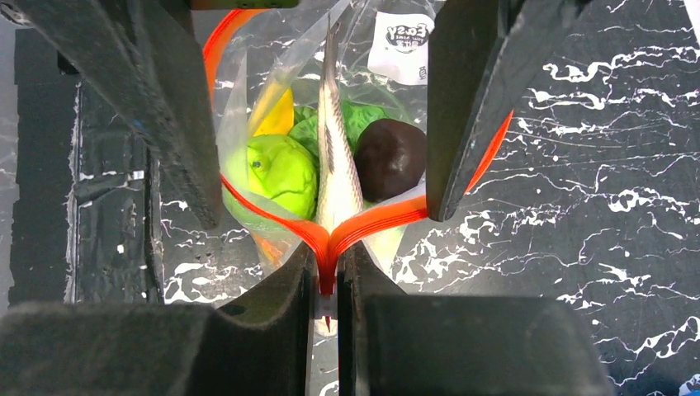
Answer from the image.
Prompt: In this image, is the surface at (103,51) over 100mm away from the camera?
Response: no

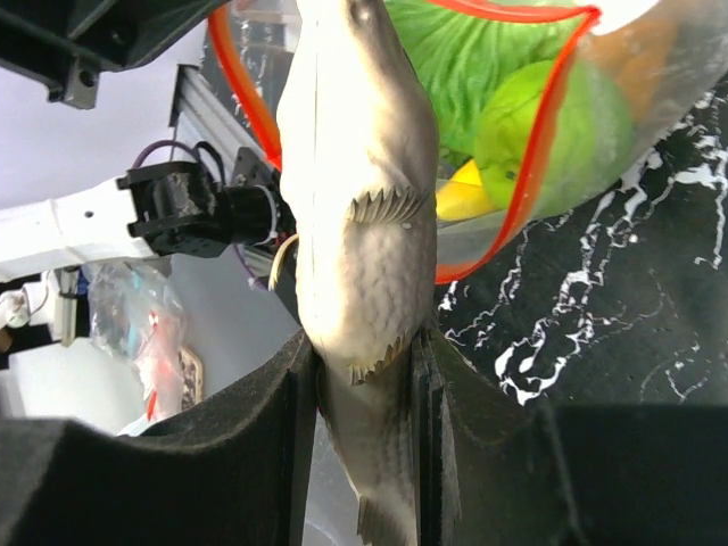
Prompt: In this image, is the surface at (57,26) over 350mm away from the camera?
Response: no

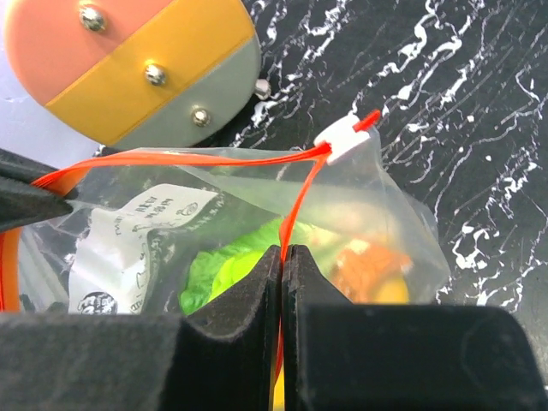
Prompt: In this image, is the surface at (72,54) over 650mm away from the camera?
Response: no

